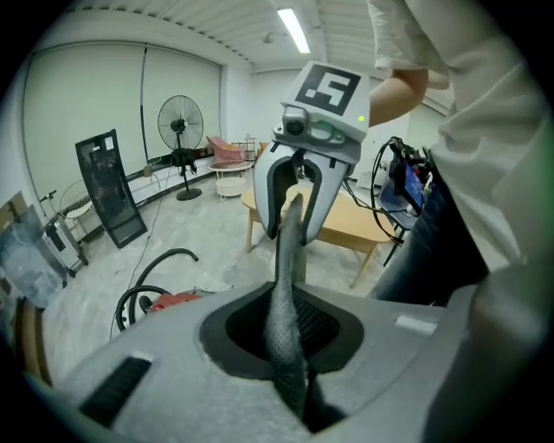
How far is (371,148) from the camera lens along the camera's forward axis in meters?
2.62

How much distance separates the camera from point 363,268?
0.73m

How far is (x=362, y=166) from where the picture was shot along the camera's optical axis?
292.2 cm

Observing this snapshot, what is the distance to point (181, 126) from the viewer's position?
133.7 centimetres

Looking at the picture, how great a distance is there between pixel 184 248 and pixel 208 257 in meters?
0.27

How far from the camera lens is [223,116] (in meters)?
2.51

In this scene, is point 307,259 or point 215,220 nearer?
point 307,259

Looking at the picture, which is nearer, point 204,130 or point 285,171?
point 285,171

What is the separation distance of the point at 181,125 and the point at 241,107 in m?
2.24

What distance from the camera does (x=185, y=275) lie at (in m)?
0.79

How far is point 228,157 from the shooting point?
7.813 feet

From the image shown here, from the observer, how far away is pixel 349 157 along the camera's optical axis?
0.12 m

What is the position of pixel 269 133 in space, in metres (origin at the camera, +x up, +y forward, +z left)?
(2.386, 3.339, 0.221)

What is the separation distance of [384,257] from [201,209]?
2164 mm

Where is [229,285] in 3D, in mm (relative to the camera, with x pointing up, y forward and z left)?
(-457, 792, 320)

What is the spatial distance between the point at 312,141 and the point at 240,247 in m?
1.08

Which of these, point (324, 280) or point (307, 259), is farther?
point (307, 259)

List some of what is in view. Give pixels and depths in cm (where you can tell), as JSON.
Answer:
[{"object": "standing fan", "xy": [179, 131], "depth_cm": 135.3}, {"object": "narrow grey strip", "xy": [286, 294]}]
